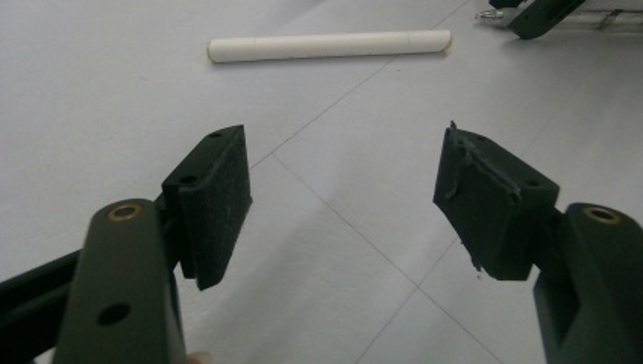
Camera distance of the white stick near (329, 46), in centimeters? Approximately 19.2 cm.
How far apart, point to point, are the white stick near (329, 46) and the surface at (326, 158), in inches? I get 2.9 in.
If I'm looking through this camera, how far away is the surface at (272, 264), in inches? About 5.5 in from the camera.
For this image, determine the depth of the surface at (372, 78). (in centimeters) Estimated at 19.3 cm.
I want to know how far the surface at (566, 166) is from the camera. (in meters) 0.170 m.
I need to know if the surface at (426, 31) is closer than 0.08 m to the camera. Nope
